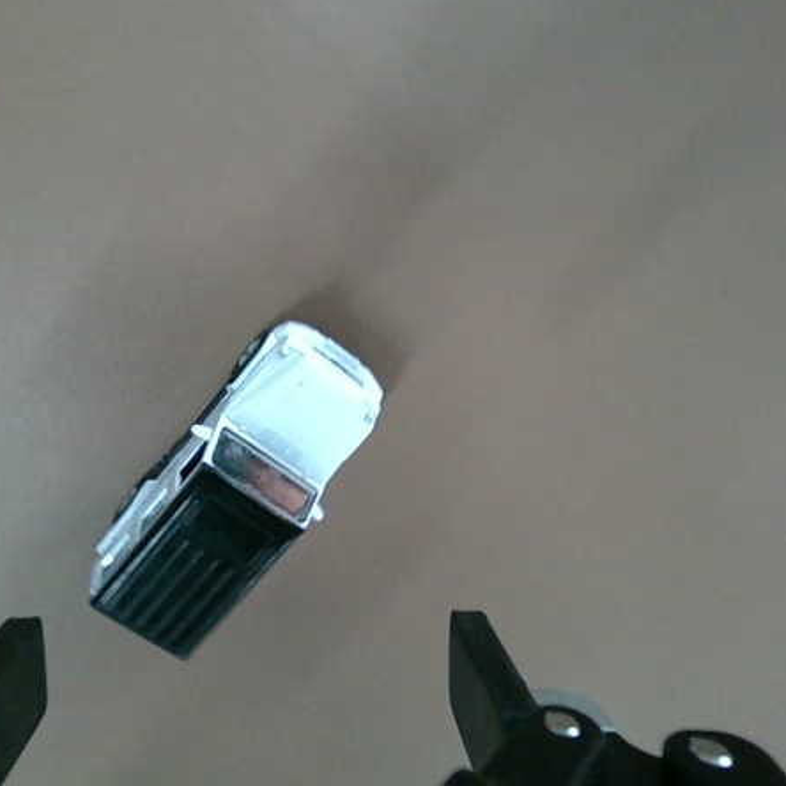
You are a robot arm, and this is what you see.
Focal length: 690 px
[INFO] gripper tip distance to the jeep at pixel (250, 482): 7 centimetres
